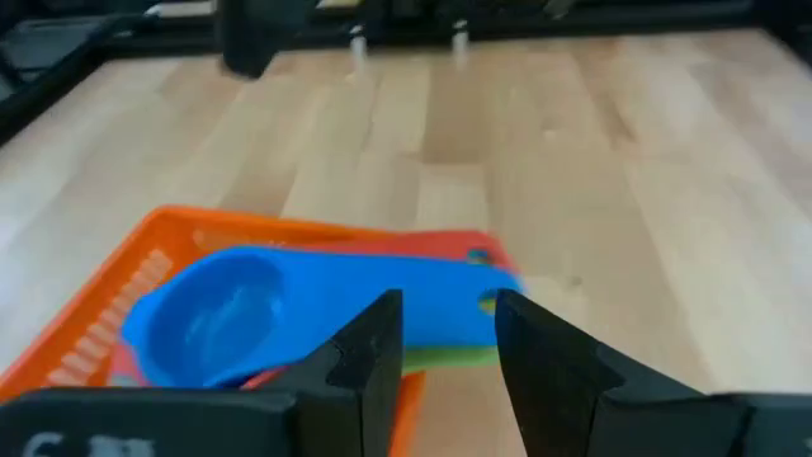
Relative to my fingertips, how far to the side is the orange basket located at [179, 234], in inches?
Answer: That's 5.1 in left.
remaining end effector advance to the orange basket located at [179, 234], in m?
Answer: About 0.100 m.
